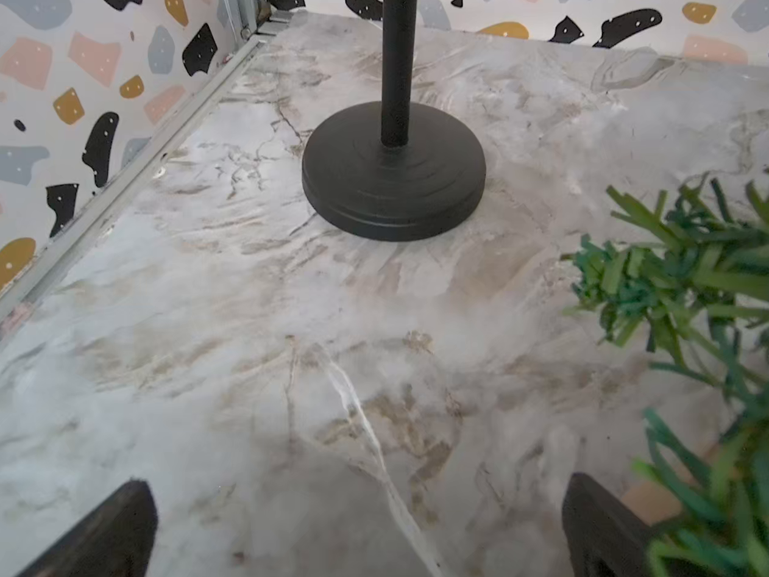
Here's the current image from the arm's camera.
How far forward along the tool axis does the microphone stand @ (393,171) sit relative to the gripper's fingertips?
About 6.8 inches
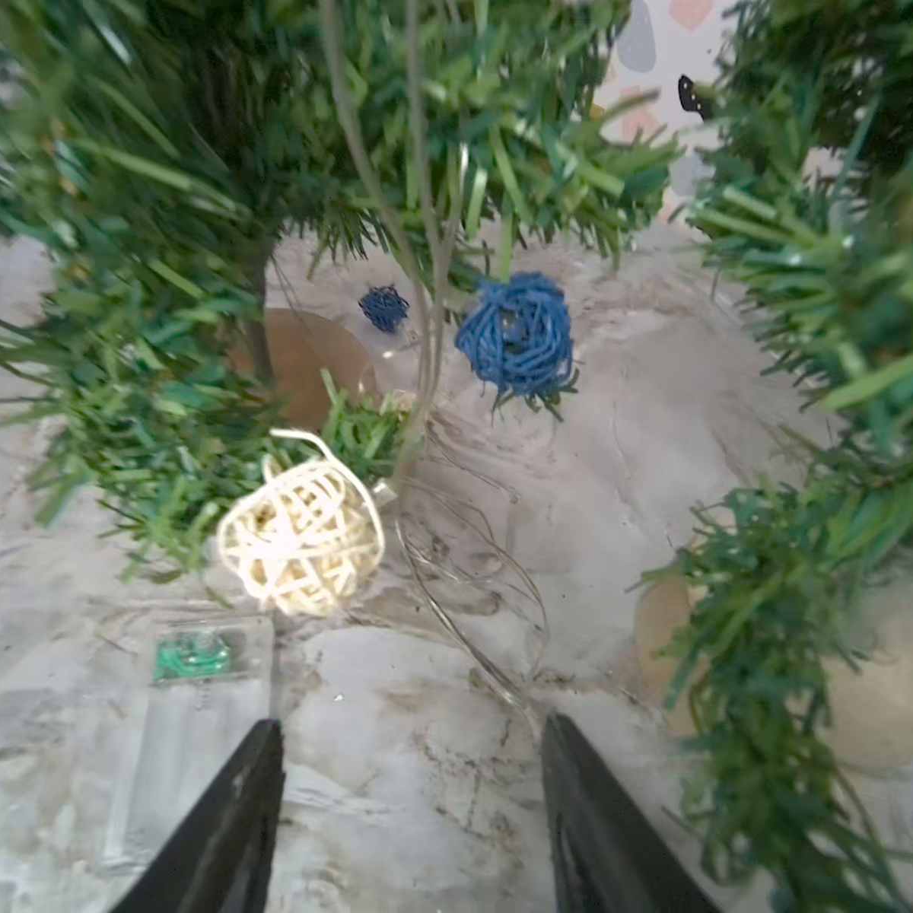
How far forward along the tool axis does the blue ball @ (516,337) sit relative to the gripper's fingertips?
About 2.5 inches
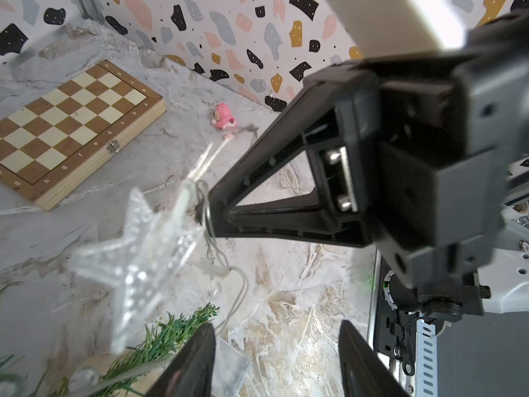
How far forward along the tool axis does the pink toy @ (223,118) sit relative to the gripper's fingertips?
About 15.4 inches
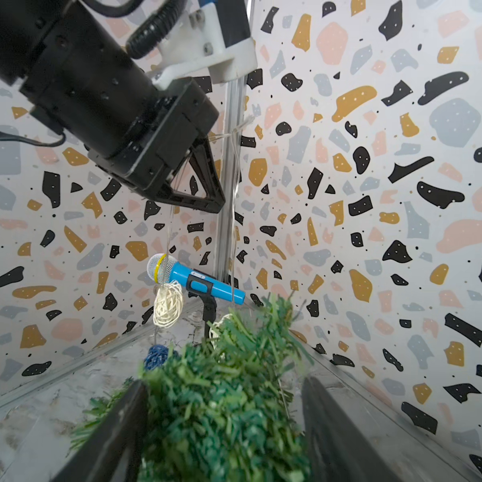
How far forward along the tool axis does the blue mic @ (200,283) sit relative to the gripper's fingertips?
About 12.2 inches
